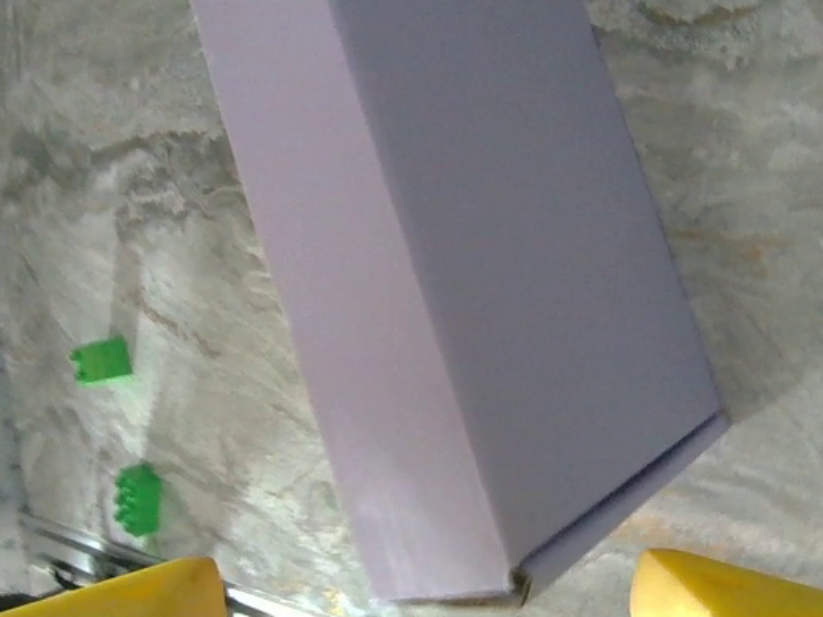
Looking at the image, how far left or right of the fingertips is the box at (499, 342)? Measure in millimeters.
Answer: 16mm right
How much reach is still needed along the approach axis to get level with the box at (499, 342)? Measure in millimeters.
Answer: 50mm
